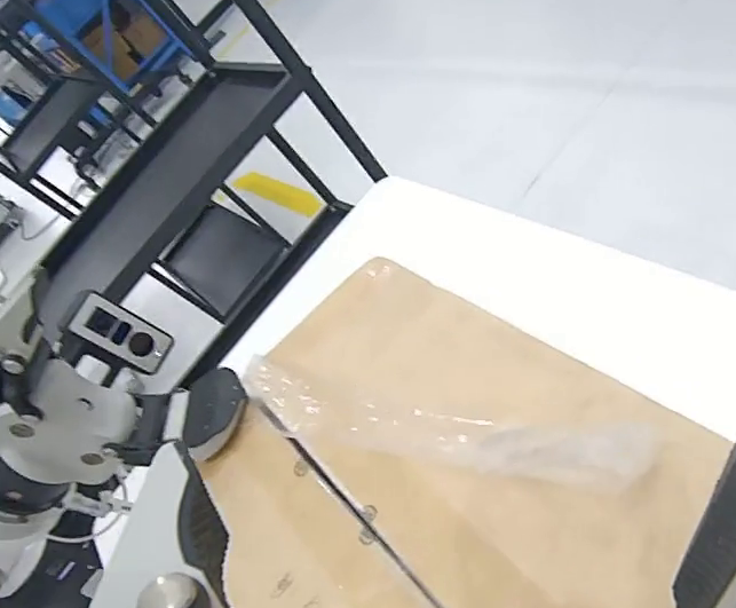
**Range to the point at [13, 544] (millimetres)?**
Looks like 378 mm.

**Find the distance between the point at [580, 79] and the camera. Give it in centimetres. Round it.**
I'd estimate 165 cm.

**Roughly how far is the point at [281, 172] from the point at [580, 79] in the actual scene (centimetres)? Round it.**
Approximately 120 cm.

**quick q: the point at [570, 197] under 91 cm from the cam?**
Nope

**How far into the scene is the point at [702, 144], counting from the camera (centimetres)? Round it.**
It's 122 cm away.

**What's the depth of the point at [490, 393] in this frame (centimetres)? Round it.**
It's roughly 25 cm from the lens.

